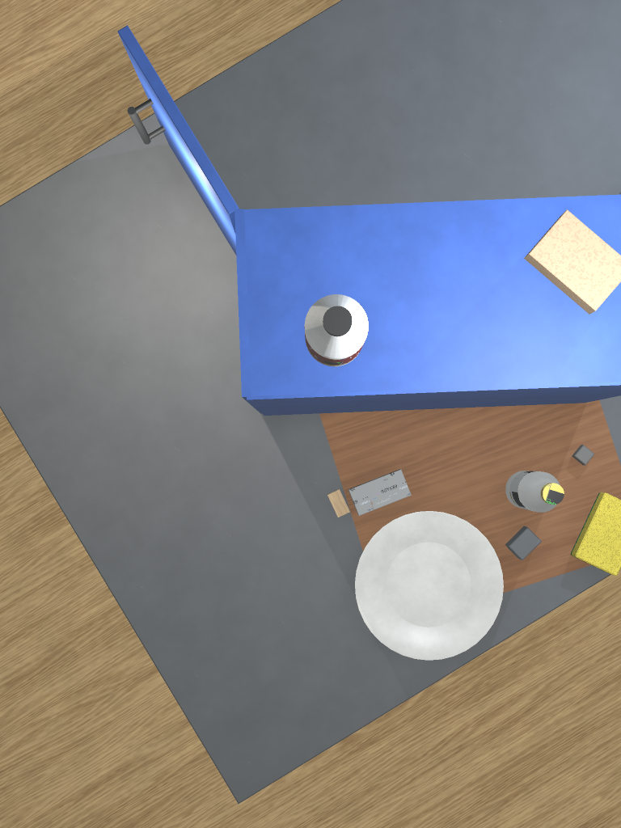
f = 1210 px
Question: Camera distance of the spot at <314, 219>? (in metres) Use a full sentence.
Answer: The camera depth at the spot at <314, 219> is 1.41 m.

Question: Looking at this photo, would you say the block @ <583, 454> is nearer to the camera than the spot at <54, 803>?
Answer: yep

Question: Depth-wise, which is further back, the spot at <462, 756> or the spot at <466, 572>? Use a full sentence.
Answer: Between the spot at <462, 756> and the spot at <466, 572>, the more distant from the lens is the spot at <462, 756>.

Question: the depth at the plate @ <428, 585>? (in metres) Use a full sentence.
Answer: The plate @ <428, 585> has a depth from the camera of 1.91 m.

